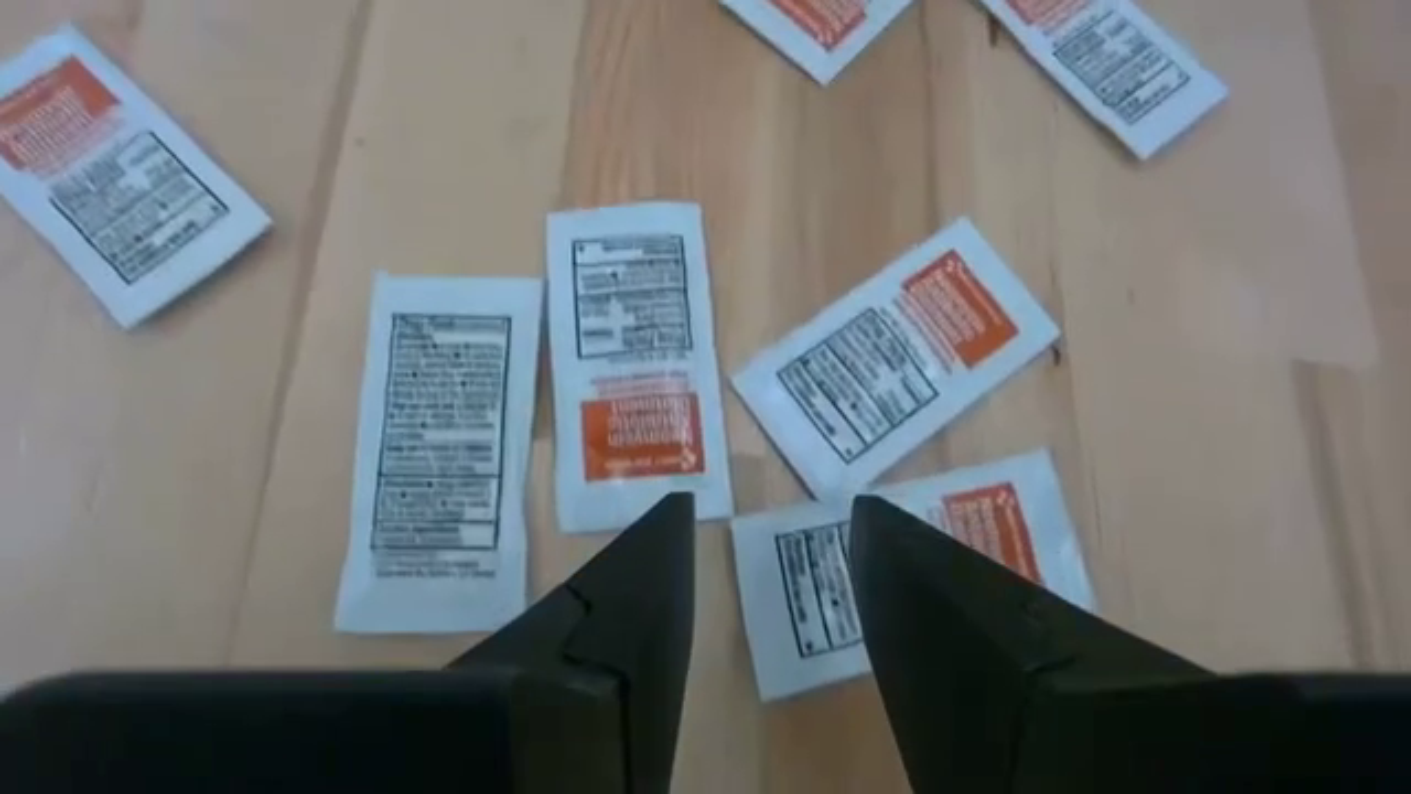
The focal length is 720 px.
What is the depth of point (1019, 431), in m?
0.14
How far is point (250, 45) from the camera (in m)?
0.14
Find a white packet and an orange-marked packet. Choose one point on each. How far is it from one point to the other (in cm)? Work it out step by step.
White packet: pixel (139, 210), depth ≈ 13.3 cm
Orange-marked packet: pixel (640, 417), depth ≈ 13.2 cm
Difference across the image ≈ 10.1 cm
Depth difference = 13.3 - 13.2 = 0.1 cm
Straight-line distance = √(difference across the image² + depth difference²) = √(10.1² + 0.1²) = 10.1 cm
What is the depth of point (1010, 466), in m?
0.14
